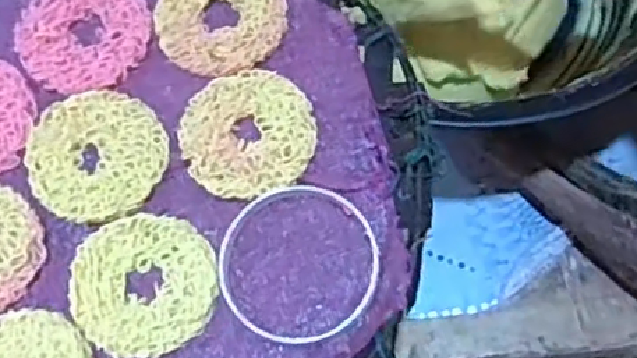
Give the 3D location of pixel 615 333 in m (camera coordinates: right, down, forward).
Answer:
(0.234, 0.122, 0.633)

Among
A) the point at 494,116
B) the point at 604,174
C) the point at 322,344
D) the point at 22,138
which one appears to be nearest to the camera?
the point at 322,344

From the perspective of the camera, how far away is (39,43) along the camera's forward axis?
51.5cm

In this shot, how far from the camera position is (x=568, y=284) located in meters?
0.65

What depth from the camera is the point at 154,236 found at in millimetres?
467

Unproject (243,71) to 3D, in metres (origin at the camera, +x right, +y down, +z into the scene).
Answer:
(-0.045, -0.065, 0.495)

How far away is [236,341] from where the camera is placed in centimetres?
44.9

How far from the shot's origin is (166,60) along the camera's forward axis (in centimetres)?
50.9

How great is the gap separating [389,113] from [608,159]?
0.30 metres

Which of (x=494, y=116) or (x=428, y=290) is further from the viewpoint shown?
(x=428, y=290)

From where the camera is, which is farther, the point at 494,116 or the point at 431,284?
the point at 431,284

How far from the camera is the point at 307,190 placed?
0.47 metres

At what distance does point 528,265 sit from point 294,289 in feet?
0.90

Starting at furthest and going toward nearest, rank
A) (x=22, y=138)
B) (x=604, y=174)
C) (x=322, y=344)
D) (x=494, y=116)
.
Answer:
(x=604, y=174) > (x=494, y=116) > (x=22, y=138) > (x=322, y=344)

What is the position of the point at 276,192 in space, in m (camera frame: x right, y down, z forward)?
(-0.024, 0.008, 0.471)

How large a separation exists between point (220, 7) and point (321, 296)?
195 millimetres

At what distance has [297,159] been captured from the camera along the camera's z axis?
0.47 meters

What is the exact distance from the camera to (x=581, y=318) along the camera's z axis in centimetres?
63.7

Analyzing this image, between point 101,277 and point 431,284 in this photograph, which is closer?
point 101,277

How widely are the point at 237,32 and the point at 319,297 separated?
17.1 cm

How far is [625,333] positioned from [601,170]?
131mm

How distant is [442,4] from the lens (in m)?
0.56

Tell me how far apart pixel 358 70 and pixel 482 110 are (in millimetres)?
111
